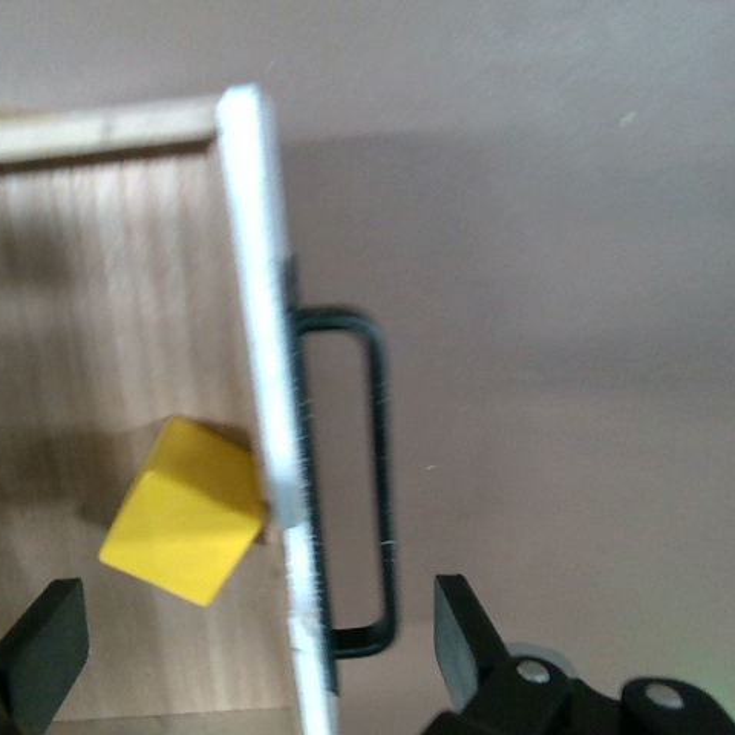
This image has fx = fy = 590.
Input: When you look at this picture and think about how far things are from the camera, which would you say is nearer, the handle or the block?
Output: The block is nearer.
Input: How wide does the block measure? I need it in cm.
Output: 4.8 cm or so.
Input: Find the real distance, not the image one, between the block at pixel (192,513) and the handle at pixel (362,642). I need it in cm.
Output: About 11.4 cm, straight-line.
